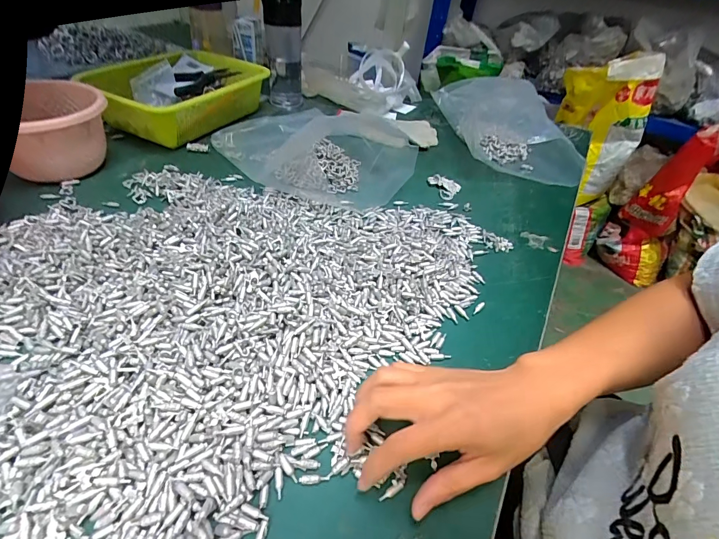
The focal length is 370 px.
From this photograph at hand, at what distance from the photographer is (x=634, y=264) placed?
1.57 m

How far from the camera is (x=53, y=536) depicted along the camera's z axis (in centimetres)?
20.7

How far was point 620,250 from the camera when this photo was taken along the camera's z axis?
1.58m

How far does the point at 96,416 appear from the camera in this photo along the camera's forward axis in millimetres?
250

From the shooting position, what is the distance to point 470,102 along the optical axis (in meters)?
0.69

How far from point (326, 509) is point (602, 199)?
1776 mm

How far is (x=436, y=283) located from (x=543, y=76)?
65.74 inches

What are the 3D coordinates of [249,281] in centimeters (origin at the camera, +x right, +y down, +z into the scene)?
(-10.0, 1.1, 33.7)

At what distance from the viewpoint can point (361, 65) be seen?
89.4cm

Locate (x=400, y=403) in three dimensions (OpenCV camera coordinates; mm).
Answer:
(26, 85, 232)

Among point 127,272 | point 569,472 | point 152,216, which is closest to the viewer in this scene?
point 569,472

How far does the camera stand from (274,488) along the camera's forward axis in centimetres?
23.8

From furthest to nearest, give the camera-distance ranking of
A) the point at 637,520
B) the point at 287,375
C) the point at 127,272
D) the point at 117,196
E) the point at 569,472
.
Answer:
the point at 117,196 → the point at 127,272 → the point at 569,472 → the point at 287,375 → the point at 637,520

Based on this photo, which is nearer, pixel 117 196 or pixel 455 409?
pixel 455 409

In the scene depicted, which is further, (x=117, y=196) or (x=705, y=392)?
(x=117, y=196)

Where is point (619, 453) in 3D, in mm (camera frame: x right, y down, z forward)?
(191, 135, 271)

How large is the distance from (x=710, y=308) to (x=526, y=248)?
18.8 centimetres

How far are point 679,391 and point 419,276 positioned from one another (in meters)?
0.22

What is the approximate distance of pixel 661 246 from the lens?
5.058 ft

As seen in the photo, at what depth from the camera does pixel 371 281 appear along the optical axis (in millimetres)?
369

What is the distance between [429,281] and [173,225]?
0.922 feet

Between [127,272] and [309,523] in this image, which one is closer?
[309,523]

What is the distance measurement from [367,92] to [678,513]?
0.82 meters
